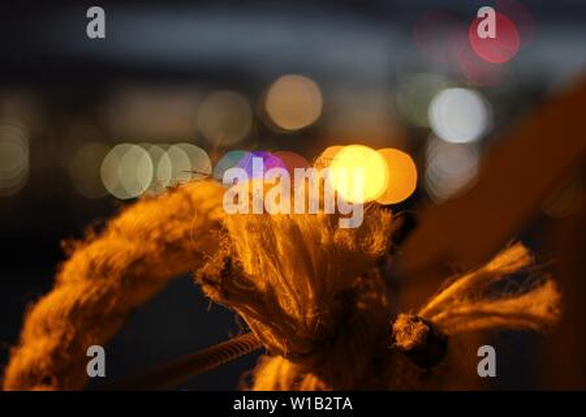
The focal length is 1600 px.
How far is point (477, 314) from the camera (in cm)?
88.7
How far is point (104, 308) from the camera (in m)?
0.902
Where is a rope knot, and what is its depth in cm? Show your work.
Location: (418, 340)
Edge pixels: (395, 321), (440, 360)
Apparent span = sqrt((440 - 395)^2 + (360 - 321)^2) = 60 px
Actual span: about 3.0 cm
Depth = focal length * actual span / apparent span = 1600 * 3.0 / 60 = 80.0 cm
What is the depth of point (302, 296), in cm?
80.4
